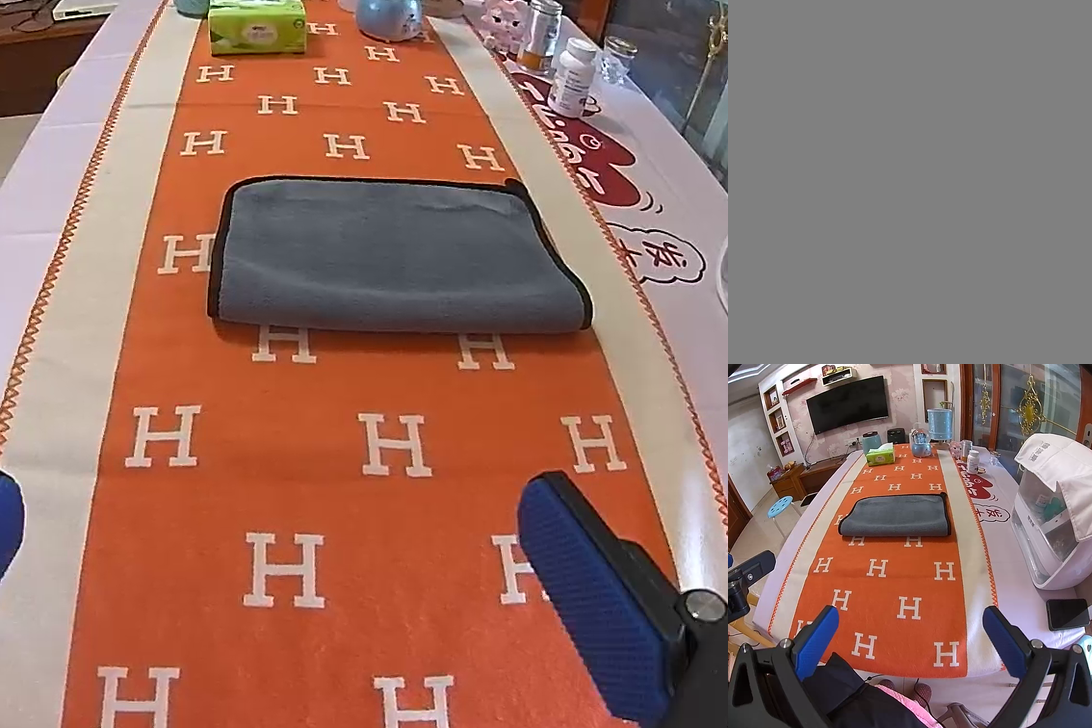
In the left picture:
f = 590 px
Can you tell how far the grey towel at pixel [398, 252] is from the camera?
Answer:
Roughly 0.483 m.
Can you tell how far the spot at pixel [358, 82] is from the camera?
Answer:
Roughly 0.695 m.
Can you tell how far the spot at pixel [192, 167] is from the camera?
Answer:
Roughly 0.546 m.
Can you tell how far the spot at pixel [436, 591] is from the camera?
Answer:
Roughly 0.331 m.
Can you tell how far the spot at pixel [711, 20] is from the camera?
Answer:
Roughly 0.662 m.
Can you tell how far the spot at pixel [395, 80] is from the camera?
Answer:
Roughly 0.712 m.
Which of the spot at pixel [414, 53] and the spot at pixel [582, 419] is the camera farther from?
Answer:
The spot at pixel [414, 53].
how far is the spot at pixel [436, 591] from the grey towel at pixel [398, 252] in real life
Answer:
Roughly 0.272 m.
